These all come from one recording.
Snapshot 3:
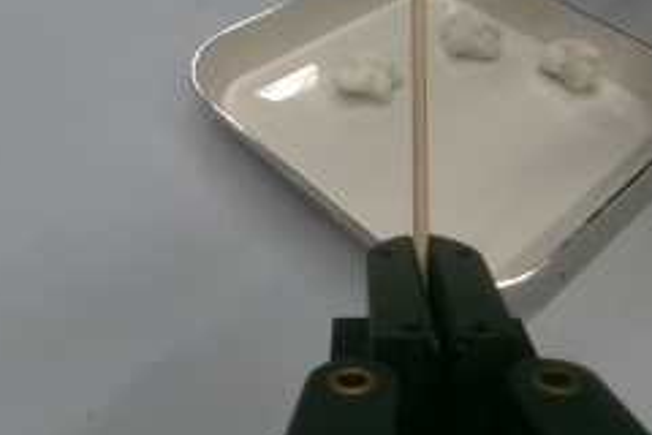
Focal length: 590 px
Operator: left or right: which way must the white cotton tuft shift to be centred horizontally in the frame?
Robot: Left
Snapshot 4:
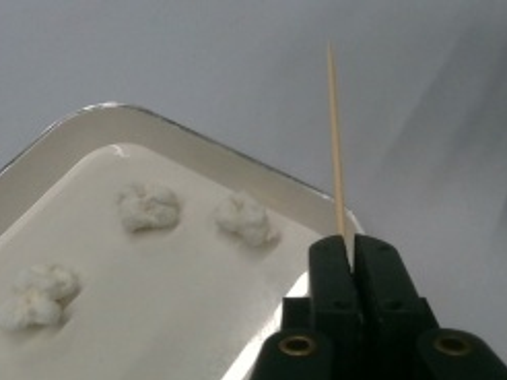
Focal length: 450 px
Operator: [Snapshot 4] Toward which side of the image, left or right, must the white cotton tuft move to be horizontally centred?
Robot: Right
